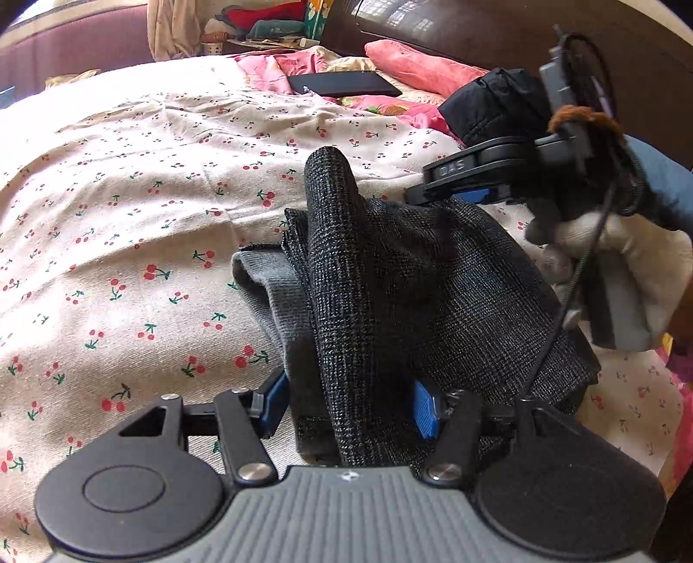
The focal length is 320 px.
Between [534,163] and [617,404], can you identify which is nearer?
[534,163]

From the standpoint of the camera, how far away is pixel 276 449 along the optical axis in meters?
0.14

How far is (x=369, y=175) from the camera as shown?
0.915 ft

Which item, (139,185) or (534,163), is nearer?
(534,163)

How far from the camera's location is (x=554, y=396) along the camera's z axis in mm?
156

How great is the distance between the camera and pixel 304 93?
0.53 m

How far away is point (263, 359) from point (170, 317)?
0.194 feet

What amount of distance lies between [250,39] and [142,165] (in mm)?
1354

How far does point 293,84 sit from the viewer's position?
55.8 cm

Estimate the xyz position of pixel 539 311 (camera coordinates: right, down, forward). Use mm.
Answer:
(123, 7, 184)

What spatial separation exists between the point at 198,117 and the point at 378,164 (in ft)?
0.85

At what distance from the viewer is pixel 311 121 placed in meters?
0.38

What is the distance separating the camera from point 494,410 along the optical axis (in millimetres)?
91

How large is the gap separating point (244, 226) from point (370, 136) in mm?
255

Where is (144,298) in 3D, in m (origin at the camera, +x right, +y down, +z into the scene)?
(-0.120, -0.001, 0.163)

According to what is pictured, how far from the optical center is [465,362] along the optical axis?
0.17 metres

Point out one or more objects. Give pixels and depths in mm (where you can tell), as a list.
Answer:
- grey waistband (264,285)
- dark grey checked pants (402,285): 175 mm
- cherry-print sheet (129,225): 193 mm

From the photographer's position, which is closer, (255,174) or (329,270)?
(329,270)
